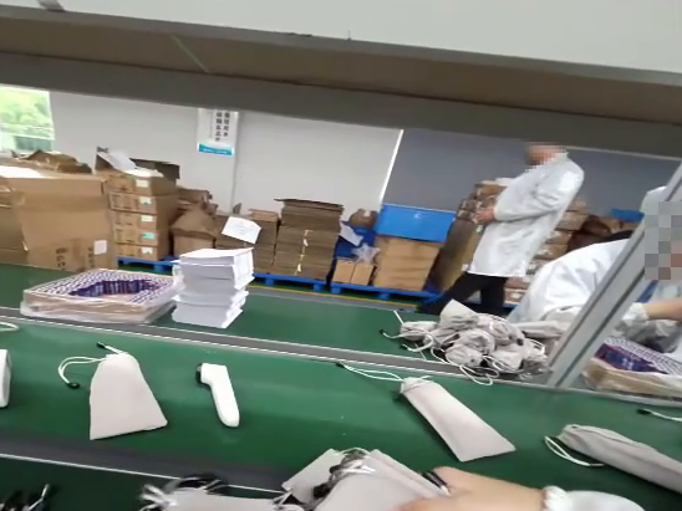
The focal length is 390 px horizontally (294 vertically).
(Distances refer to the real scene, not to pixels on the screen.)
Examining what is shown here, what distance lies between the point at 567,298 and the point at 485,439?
720mm

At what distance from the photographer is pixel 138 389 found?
42.7 centimetres

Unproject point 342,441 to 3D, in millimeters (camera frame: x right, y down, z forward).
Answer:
(6, 295, 419)

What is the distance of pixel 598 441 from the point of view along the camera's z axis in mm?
471

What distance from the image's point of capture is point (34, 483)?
10.03 inches

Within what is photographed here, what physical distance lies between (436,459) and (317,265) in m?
3.098

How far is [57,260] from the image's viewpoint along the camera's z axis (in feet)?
3.640

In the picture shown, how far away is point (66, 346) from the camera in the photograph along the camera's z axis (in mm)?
552

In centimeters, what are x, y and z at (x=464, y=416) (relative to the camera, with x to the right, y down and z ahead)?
(16.4, 27.6, 48.3)

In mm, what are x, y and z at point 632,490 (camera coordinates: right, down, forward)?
(339, 356, 421)

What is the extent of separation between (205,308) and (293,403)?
0.323 meters

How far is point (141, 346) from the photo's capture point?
602 millimetres

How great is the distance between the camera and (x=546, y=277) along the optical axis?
44.50 inches

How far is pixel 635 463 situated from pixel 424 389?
0.258m

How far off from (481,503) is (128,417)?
373mm

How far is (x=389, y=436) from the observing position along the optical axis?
44.3cm

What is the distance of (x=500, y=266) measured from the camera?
2.597 meters

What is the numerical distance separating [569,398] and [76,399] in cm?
79.4
